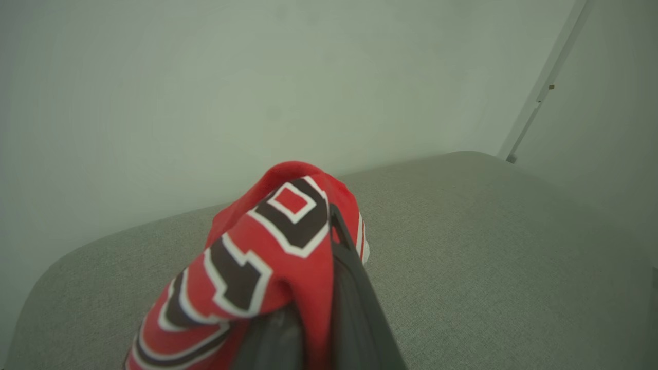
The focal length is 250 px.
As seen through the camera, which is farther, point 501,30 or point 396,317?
point 501,30

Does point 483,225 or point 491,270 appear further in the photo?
point 483,225

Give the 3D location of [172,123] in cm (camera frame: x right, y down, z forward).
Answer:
(-22.3, -8.9, 35.2)

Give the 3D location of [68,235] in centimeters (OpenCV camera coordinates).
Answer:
(-38.2, 7.3, 35.0)

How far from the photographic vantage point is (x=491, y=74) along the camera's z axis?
60.6cm

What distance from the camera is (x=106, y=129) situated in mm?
314

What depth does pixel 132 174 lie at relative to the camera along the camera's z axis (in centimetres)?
36.3

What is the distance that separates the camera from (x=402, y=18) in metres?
0.421

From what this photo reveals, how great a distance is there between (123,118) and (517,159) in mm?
1037

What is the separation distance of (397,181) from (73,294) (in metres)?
0.473

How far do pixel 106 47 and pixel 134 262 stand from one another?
0.810 feet

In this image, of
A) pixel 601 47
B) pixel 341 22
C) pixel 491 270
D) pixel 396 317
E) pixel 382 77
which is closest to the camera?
pixel 396 317

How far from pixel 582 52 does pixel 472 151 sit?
39.6 cm

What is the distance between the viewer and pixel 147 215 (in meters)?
0.403

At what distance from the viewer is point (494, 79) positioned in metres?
0.621

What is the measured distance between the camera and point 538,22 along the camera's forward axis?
57.4 centimetres

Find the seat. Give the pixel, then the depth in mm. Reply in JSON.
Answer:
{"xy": [462, 257], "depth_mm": 343}

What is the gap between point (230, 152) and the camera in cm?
42.3
